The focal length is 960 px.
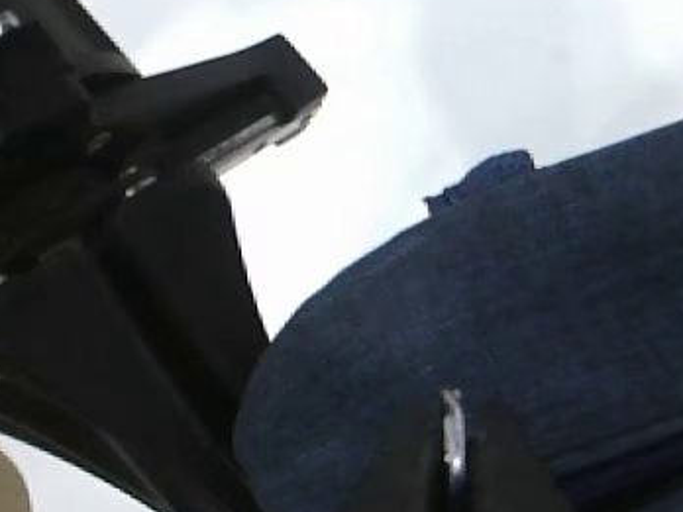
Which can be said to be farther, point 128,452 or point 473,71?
point 473,71

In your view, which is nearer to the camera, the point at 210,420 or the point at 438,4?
the point at 210,420

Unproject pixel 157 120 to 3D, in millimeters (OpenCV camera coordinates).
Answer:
(-39, -29, 214)

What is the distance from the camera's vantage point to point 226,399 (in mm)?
188

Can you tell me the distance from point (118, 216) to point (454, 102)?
0.278 meters

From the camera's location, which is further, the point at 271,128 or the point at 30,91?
the point at 271,128

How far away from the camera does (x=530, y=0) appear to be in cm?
46.2

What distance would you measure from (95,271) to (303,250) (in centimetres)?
24.5

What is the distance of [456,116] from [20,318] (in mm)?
297

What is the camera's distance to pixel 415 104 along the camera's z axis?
45.2 cm

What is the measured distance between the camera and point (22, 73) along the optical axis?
178 millimetres

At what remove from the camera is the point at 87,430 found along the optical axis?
7.33 inches

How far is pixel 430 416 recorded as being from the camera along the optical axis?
11.1cm

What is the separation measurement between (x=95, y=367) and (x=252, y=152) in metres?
0.085

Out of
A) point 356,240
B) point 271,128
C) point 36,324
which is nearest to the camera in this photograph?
point 36,324

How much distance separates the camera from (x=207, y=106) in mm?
228

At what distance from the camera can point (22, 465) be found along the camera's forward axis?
0.386 m

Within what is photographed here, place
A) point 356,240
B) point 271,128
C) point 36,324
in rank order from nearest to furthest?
point 36,324, point 271,128, point 356,240

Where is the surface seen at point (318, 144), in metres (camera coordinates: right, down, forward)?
(-0.010, -0.052, 0.456)

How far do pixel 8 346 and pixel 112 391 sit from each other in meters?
0.019

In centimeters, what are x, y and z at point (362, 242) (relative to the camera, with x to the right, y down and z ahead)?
(0.9, -0.6, 41.9)

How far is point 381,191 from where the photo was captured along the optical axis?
431mm
